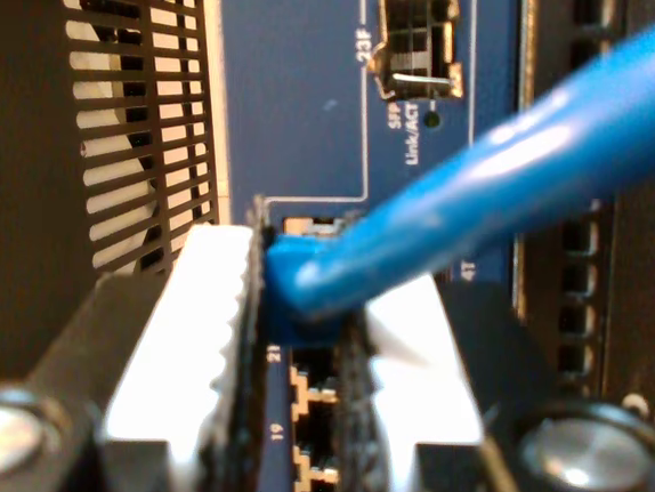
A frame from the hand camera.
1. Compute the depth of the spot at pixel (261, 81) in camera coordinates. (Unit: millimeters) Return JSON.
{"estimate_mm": 138}
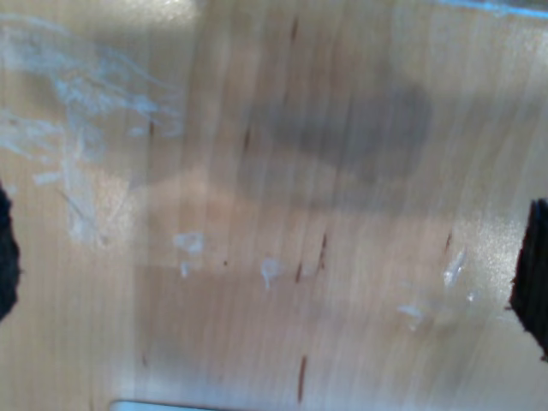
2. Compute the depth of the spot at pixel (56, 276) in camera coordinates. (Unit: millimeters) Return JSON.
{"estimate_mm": 131}
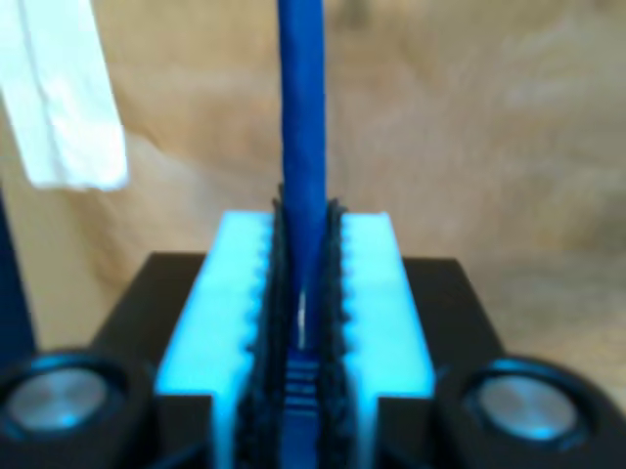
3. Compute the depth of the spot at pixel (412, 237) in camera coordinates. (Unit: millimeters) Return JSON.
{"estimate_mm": 257}
